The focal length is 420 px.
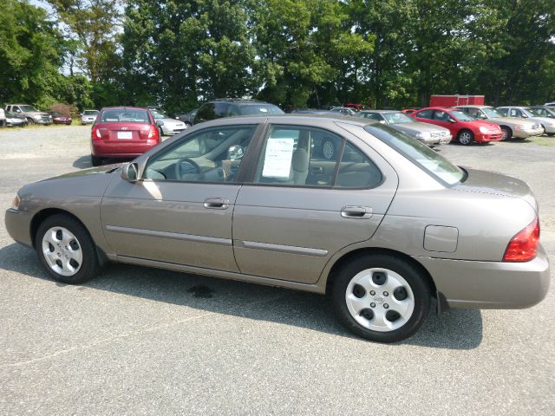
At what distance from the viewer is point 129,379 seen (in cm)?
260

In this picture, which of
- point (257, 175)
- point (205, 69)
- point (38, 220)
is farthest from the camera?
point (205, 69)

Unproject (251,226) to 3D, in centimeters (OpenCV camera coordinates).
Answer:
(-20, 14, 317)

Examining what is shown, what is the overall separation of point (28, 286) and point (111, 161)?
24.8ft

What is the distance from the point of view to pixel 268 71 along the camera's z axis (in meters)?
32.2

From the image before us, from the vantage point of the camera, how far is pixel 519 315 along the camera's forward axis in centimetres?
342

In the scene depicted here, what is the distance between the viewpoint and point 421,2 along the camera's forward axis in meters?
36.9

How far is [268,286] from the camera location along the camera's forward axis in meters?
3.97

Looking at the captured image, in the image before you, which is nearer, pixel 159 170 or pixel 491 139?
pixel 159 170

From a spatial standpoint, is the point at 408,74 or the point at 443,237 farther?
the point at 408,74

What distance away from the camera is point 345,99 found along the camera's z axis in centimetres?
4094

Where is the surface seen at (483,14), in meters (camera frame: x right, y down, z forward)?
(16.74, -15.75, 34.06)

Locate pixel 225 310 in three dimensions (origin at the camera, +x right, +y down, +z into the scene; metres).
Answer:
(-0.43, 0.85, 3.48)

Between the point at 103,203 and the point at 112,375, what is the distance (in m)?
1.60

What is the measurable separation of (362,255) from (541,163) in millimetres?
11810

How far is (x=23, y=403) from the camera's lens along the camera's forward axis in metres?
2.37

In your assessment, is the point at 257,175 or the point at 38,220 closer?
the point at 257,175

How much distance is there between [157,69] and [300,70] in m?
11.7

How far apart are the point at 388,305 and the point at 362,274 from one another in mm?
280

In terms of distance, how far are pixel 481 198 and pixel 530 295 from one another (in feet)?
2.23

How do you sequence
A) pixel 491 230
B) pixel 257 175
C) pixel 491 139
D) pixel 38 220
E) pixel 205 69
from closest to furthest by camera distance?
pixel 491 230 → pixel 257 175 → pixel 38 220 → pixel 491 139 → pixel 205 69

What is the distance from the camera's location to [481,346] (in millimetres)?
2979

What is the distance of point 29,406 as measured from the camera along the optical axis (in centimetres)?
234
